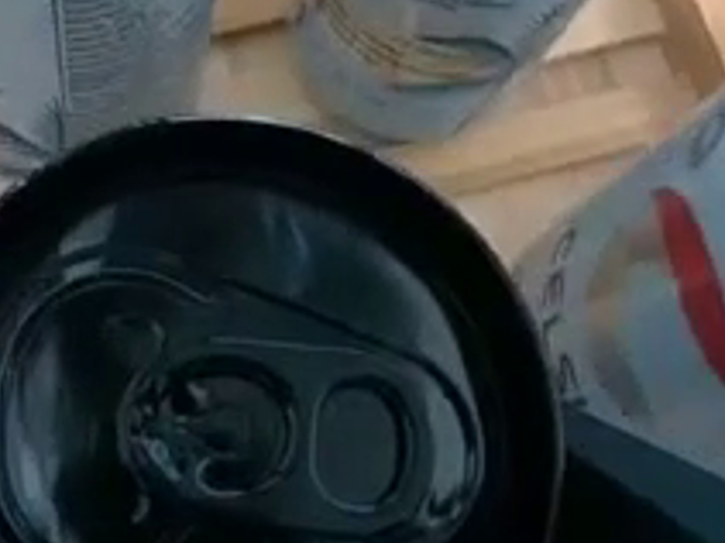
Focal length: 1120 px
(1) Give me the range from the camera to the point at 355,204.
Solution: 105 millimeters.
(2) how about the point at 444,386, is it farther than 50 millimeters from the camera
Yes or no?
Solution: Yes.
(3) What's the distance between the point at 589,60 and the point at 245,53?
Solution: 84 millimeters.
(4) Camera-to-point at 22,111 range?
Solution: 191 millimeters.
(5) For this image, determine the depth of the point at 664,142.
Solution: 147 millimeters.
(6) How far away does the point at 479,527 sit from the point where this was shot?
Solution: 100 millimeters.
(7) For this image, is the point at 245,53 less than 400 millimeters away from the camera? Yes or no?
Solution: Yes.
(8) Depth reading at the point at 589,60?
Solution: 291 millimeters.
